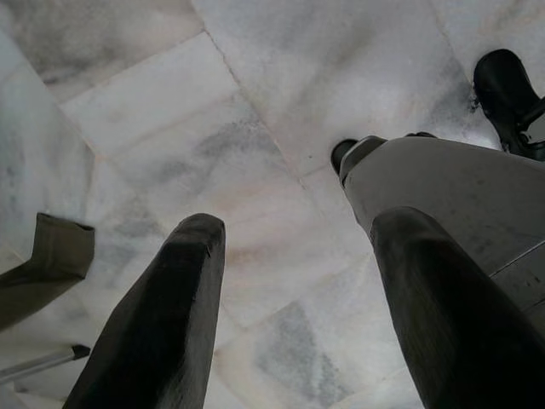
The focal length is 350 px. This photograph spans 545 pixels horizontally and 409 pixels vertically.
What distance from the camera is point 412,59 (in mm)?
567

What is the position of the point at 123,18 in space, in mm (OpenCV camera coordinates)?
(-267, -322, 598)

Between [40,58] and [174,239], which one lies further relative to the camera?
[40,58]

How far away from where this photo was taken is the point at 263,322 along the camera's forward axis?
71.2 cm

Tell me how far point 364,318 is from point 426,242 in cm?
66.2

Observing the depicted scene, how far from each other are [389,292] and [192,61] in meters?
0.607

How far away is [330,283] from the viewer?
0.675 metres

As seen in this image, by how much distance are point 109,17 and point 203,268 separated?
688mm

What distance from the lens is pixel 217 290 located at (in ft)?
0.297

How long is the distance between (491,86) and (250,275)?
20.89 inches

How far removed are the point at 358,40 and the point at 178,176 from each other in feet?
1.303

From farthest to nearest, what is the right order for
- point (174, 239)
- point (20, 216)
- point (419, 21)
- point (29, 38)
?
point (20, 216) > point (29, 38) > point (419, 21) > point (174, 239)

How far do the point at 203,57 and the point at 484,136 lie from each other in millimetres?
499

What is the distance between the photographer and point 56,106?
0.651m

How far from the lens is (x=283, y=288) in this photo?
68.8 cm

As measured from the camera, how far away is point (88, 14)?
60.3 cm

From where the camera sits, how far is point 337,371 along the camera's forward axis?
72.2 centimetres

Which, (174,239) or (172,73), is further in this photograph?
(172,73)

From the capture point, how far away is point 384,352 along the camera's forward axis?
0.699m

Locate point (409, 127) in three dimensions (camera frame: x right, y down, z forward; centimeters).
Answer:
(22.6, -13.0, 59.3)

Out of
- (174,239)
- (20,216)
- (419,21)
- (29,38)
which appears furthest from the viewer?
(20,216)

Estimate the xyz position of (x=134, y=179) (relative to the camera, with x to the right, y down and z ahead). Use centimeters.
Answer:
(-27.5, -4.7, 66.8)

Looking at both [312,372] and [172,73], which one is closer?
[172,73]
